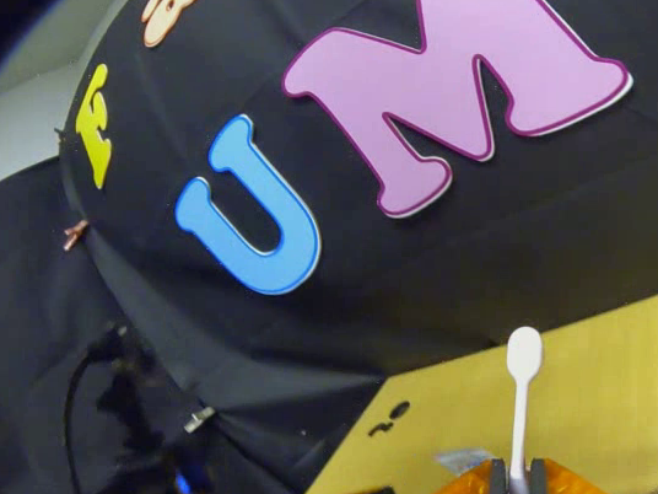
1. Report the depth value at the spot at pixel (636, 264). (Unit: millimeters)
396 mm.
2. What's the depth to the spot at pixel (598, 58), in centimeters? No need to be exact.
30 cm.
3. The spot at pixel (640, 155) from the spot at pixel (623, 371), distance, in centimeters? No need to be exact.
30 cm.
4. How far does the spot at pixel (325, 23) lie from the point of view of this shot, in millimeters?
444 mm.
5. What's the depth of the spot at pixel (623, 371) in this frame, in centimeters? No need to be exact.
35 cm.
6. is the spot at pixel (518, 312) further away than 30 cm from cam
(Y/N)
Y.
